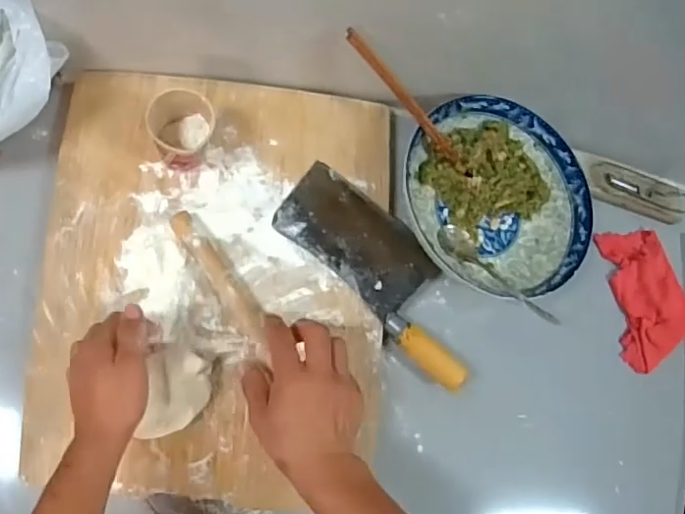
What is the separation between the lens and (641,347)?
71.6 centimetres

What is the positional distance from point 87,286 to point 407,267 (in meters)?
0.333

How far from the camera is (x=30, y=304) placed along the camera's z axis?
0.579 meters

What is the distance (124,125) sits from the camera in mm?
617

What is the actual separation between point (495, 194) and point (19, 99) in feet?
1.710

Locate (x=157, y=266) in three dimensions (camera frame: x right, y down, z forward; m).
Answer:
(-0.182, 0.007, 0.581)

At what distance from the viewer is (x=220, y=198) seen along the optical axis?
624 mm

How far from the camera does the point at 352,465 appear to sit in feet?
1.584

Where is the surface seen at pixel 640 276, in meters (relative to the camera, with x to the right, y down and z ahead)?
(0.400, 0.012, 0.739)

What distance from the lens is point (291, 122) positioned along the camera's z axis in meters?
0.665

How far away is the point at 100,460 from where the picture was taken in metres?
0.419

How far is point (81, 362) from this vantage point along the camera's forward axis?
1.569 ft

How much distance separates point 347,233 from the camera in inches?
25.25

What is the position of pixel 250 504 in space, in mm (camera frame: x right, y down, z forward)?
(-89, 247, 565)
